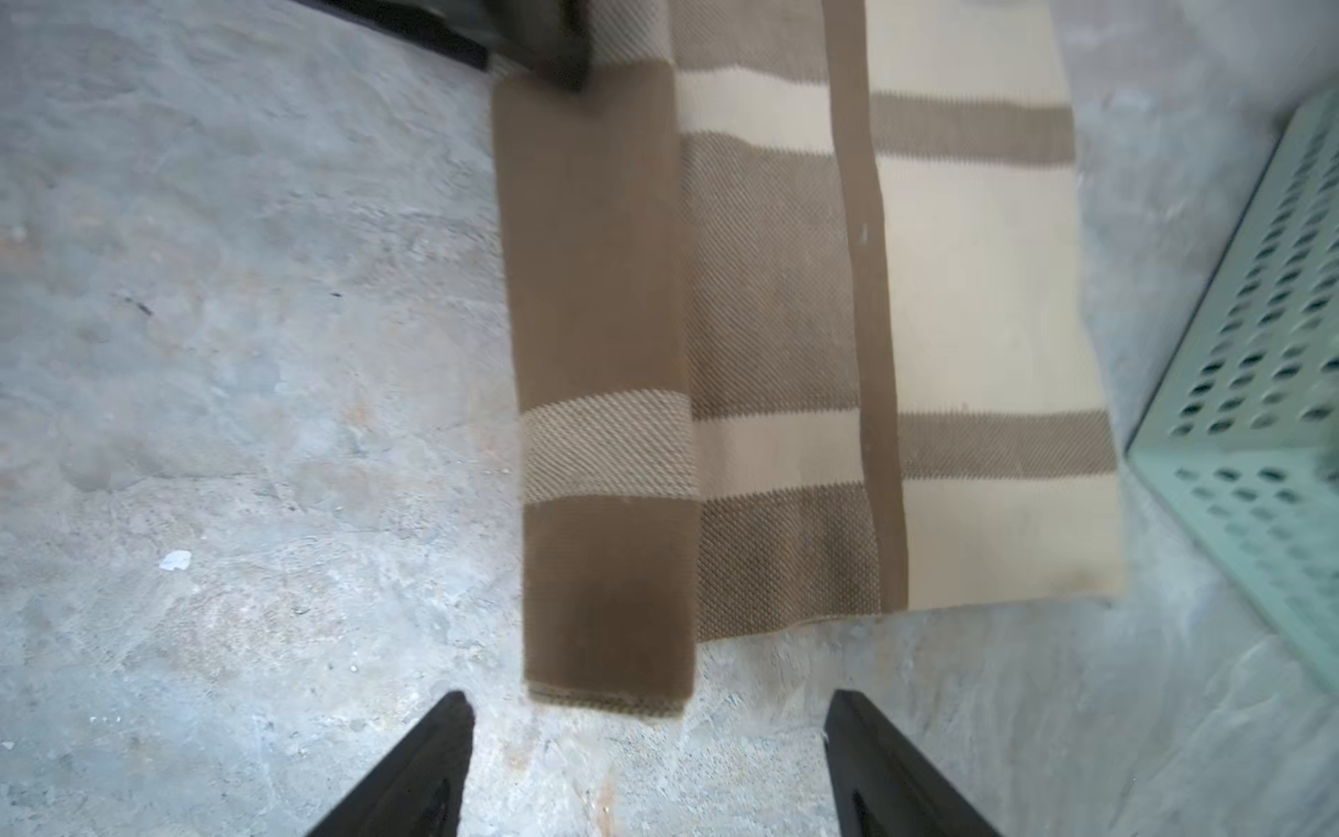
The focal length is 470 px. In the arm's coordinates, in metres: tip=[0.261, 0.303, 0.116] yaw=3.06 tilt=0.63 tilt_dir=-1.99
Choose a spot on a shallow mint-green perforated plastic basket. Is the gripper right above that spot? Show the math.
Shallow mint-green perforated plastic basket: pixel (1197, 437)
Going straight down, the gripper lands at: (620, 635)
Offset right in the image ≈ 0.300 m
Offset up in the image ≈ 0.069 m
Image right, in the arm's axes = (cos(yaw), sin(yaw)) = (cos(3.06), sin(3.06)) = (-0.997, 0.082)
Image up, in the arm's axes = (-sin(yaw), cos(yaw)) = (-0.082, -0.997)
Move = offset right · image right + offset up · image up = 0.300 · (-0.997, 0.082) + 0.069 · (-0.082, -0.997) = (-0.305, -0.044) m
Target = tip + move = (0.261, 0.303) + (-0.305, -0.044) = (-0.044, 0.259) m
Length of the move = √((-0.305)² + (-0.044)²) = 0.308 m
Lined up (within 0.02 m)? 0.308 ≥ 0.02, so no
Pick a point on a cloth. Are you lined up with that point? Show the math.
Cloth: pixel (816, 434)
Going straight down, the gripper lands at: (620, 635)
Offset right in the image ≈ 0.101 m
Offset up in the image ≈ 0.066 m
Image right, in the arm's axes = (cos(yaw), sin(yaw)) = (cos(3.06), sin(3.06)) = (-0.997, 0.082)
Image up, in the arm's axes = (-sin(yaw), cos(yaw)) = (-0.082, -0.997)
Move = offset right · image right + offset up · image up = 0.101 · (-0.997, 0.082) + 0.066 · (-0.082, -0.997) = (-0.106, -0.058) m
Target = tip + move = (0.261, 0.303) + (-0.106, -0.058) = (0.155, 0.245) m
Length of the move = √((-0.106)² + (-0.058)²) = 0.121 m
Lined up (within 0.02 m)? 0.121 ≥ 0.02, so no
